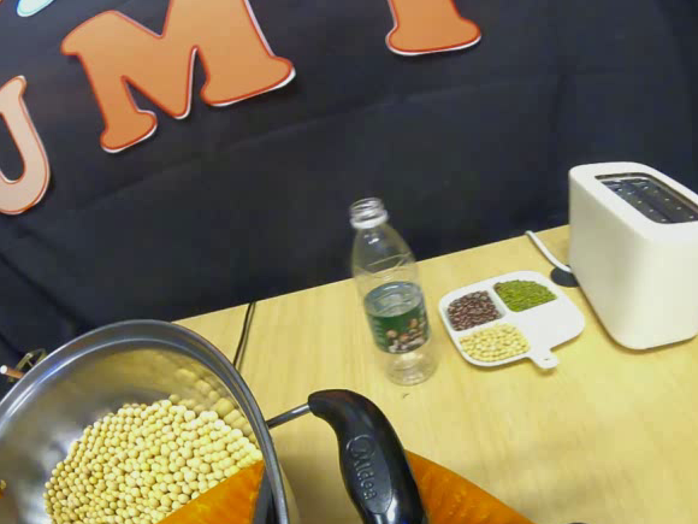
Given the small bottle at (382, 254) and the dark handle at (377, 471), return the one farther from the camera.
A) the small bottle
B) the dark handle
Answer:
A
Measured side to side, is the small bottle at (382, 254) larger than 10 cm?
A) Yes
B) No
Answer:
B
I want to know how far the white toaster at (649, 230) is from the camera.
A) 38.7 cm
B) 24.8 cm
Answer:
B
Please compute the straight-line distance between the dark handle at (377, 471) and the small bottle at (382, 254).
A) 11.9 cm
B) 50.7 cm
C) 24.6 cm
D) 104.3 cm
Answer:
C
